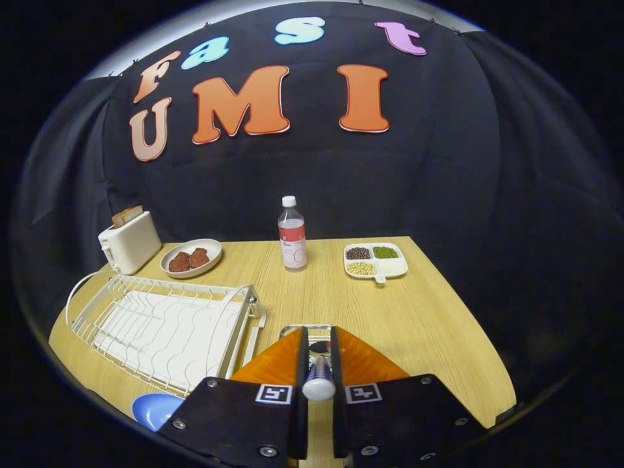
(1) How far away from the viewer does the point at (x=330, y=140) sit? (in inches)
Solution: 22.5 inches
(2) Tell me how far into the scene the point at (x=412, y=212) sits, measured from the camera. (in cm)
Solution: 64.3 centimetres
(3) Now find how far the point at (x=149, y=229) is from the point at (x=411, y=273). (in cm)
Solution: 76.6 centimetres
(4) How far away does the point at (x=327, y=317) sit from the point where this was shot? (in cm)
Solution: 34.7 centimetres
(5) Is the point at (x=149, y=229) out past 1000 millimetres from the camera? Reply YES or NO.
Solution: NO
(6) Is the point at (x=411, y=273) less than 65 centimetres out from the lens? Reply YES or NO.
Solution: YES
